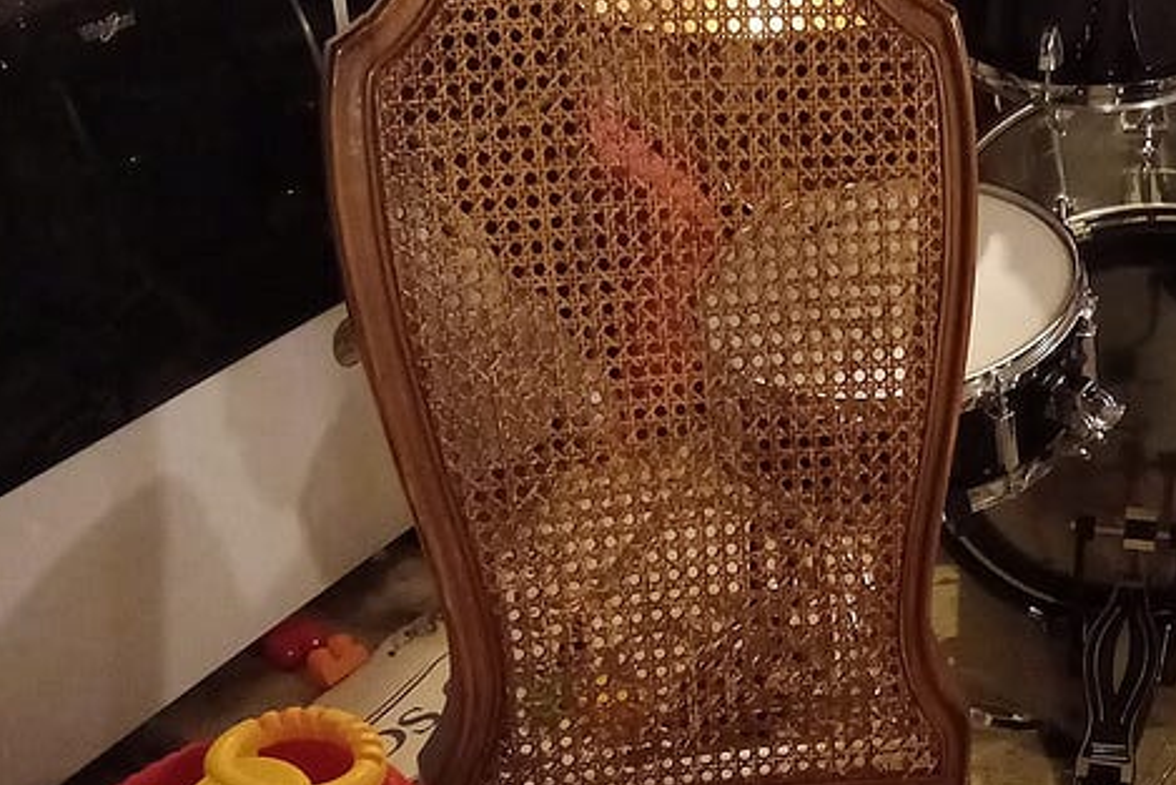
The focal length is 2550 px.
1. distance from camera to the black bass drum near [1139, 324] (m)? Tell me briefly.
It's about 2.60 m away.
2. Under 2 m from the camera, the spot at pixel [570, 164]?
Yes
3. how far apart the black bass drum near [1139, 324] and the spot at pixel [570, 164]
(in m) Tell me briefly.
That's roughly 1.01 m.
4. Depth reading at the spot at pixel [1157, 264] (m)? Tell me briefly.
Somewhere near 2.56 m.
5. How much distance separates the camera from the spot at pixel [818, 430] (m)? Tell me briefly.
The depth is 1.77 m.
6. What's the camera depth reading for the spot at pixel [735, 680] (m)? Tell me briefly.
1.79 m.
7. If I drew a straight line from the spot at pixel [1157, 264] to the spot at pixel [735, 680], how long would it be (m)? Tell me briefly.
Roughly 0.93 m in a straight line.
